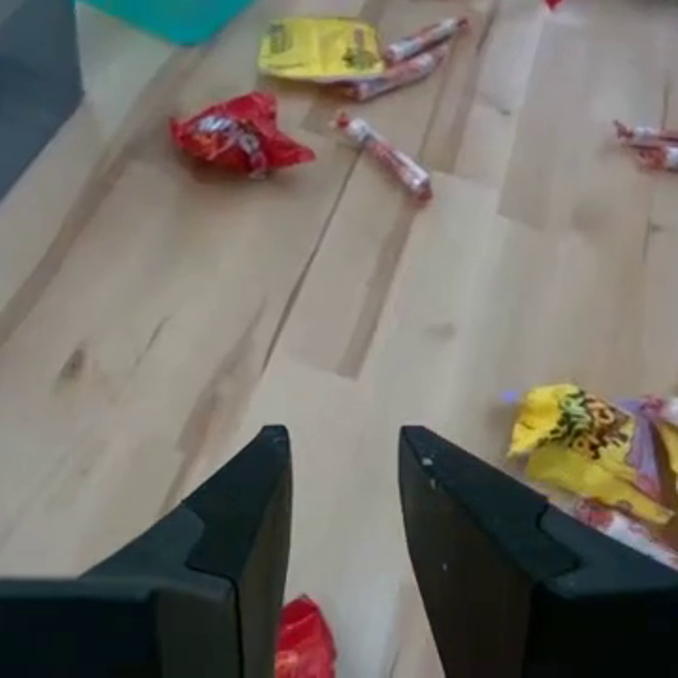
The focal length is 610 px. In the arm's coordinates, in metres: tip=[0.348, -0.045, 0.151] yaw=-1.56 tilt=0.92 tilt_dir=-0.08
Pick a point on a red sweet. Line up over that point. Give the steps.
Red sweet: pixel (304, 637)
Spot straight below the gripper: (274, 605)
Gap right in the picture ~ 0.010 m
Gap up in the picture ~ -0.014 m
Picture right, in the arm's axes = (cos(yaw), sin(yaw)) = (cos(-1.56), sin(-1.56)) = (0.011, -1.000)
Picture up, in the arm's axes = (-sin(yaw), cos(yaw)) = (1.000, 0.011)
Move = gap right * picture right + gap up * picture up = 0.010 * (0.011, -1.000) + (-0.014) * (1.000, 0.011) = (-0.014, -0.010) m
New position = tip + move = (0.348, -0.045) + (-0.014, -0.010) = (0.334, -0.055) m
Distance to move = sqrt((-0.014)**2 + (-0.010)**2) = 0.017 m
Lined up before moving (within 0.02 m)? 0.017 < 0.02, so yes
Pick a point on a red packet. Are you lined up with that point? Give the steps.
Red packet: pixel (234, 136)
Spot straight below the gripper: (274, 605)
Gap right in the picture ~ -0.027 m
Gap up in the picture ~ 0.235 m
Picture right, in the arm's axes = (cos(yaw), sin(yaw)) = (cos(-1.56), sin(-1.56)) = (0.011, -1.000)
Picture up, in the arm's axes = (-sin(yaw), cos(yaw)) = (1.000, 0.011)
Move = gap right * picture right + gap up * picture up = -0.027 * (0.011, -1.000) + 0.235 * (1.000, 0.011) = (0.235, 0.030) m
New position = tip + move = (0.348, -0.045) + (0.235, 0.030) = (0.583, -0.015) m
Distance to move = sqrt(0.235**2 + 0.030**2) = 0.237 m
Lined up (within 0.02 m)? 0.237 >= 0.02, so no
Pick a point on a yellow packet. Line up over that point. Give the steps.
Yellow packet: pixel (322, 48)
Spot straight below the gripper: (274, 605)
Gap right in the picture ~ 0.026 m
Gap up in the picture ~ 0.339 m
Picture right, in the arm's axes = (cos(yaw), sin(yaw)) = (cos(-1.56), sin(-1.56)) = (0.011, -1.000)
Picture up, in the arm's axes = (-sin(yaw), cos(yaw)) = (1.000, 0.011)
Move = gap right * picture right + gap up * picture up = 0.026 * (0.011, -1.000) + 0.339 * (1.000, 0.011) = (0.339, -0.022) m
New position = tip + move = (0.348, -0.045) + (0.339, -0.022) = (0.687, -0.067) m
Distance to move = sqrt(0.339**2 + (-0.022)**2) = 0.340 m
Lined up before moving (within 0.02 m)? 0.340 >= 0.02, so no
